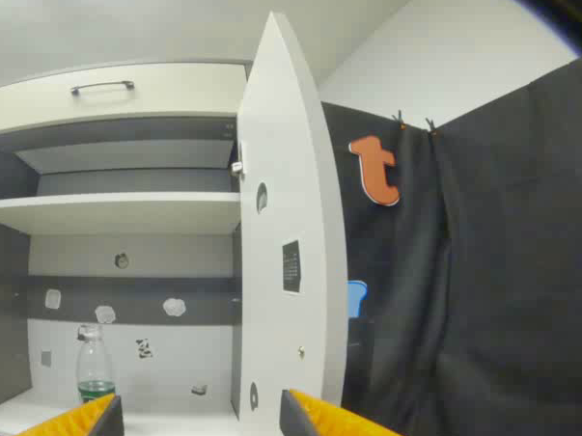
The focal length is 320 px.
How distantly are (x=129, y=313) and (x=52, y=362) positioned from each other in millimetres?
254

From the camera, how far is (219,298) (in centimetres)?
66.7

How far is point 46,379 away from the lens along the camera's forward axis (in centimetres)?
46.2

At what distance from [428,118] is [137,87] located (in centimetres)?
125.6

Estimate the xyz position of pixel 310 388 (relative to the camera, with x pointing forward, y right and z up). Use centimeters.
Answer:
(17.7, 2.0, -12.5)

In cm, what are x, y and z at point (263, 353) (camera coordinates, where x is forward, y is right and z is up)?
(29.3, -2.2, -15.9)

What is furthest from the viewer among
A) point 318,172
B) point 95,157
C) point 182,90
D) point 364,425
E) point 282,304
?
point 95,157

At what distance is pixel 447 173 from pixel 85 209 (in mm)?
1158

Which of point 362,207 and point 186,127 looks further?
point 362,207

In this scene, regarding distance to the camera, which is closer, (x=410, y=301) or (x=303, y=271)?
(x=303, y=271)

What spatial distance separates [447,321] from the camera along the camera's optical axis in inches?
37.68

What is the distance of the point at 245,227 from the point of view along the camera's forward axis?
0.425 m

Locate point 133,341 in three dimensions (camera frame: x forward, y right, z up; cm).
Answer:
(57.2, -34.4, -31.4)

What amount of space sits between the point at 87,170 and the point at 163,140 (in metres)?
0.260

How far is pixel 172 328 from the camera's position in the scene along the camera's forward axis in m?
0.612

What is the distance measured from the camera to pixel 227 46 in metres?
1.692

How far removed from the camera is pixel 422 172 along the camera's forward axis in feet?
3.546

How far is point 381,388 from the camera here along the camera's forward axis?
879 mm

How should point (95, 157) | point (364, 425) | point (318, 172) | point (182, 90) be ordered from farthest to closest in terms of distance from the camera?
1. point (95, 157)
2. point (182, 90)
3. point (318, 172)
4. point (364, 425)

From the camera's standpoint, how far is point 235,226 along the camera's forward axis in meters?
0.605

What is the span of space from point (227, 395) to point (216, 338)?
0.555ft

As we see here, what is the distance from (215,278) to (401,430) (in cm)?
101.9

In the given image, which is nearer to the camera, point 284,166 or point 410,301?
point 284,166
